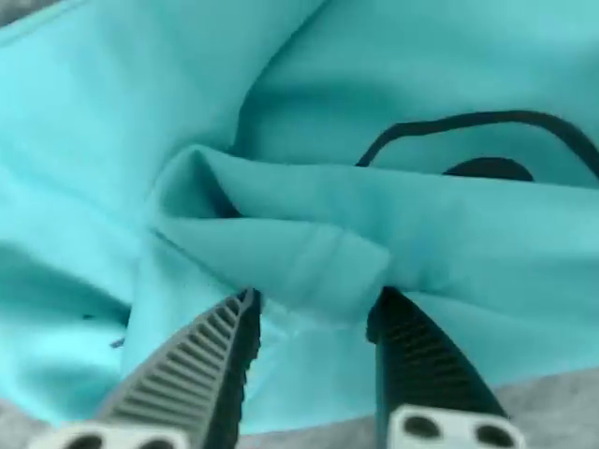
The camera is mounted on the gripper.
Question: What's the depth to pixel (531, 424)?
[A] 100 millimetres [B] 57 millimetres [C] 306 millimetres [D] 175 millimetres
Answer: D

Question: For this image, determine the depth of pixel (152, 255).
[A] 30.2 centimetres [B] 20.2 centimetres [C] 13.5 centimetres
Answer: C

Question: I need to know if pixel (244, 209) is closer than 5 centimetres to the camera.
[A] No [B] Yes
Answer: A

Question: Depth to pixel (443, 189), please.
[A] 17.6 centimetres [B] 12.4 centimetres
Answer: B

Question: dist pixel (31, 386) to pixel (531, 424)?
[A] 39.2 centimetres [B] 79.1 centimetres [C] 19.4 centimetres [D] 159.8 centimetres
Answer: C

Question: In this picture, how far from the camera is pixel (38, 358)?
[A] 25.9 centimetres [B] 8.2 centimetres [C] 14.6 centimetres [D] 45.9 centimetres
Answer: C

